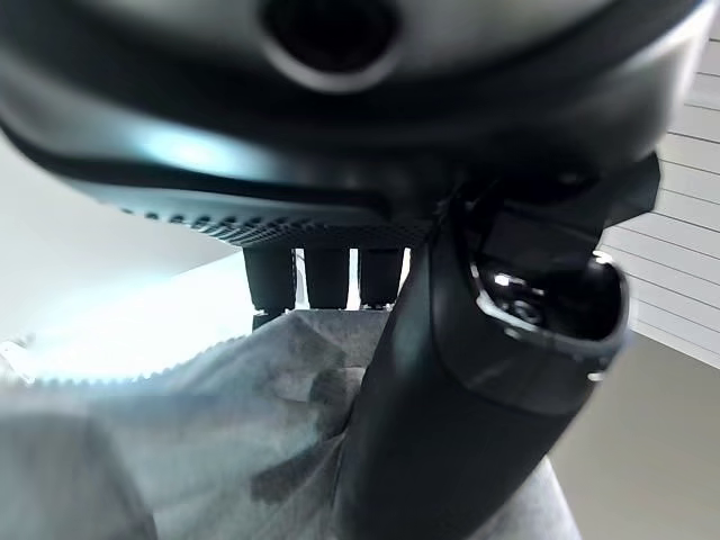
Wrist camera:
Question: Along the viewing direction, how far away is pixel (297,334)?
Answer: 11.6 centimeters.

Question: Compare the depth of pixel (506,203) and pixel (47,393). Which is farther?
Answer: Pixel (47,393).

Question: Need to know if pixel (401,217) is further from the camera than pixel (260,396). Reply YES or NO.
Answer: NO.

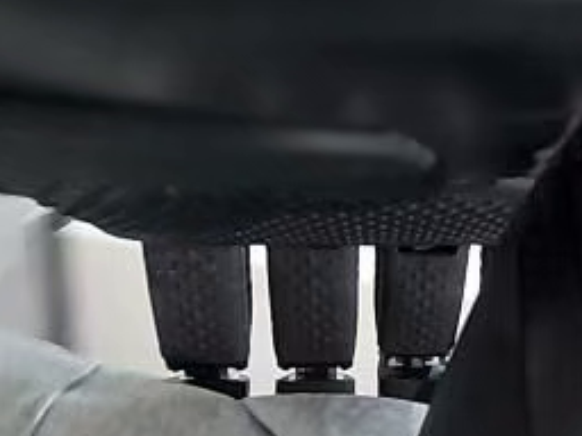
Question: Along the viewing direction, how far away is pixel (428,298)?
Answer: 11.0 centimeters.

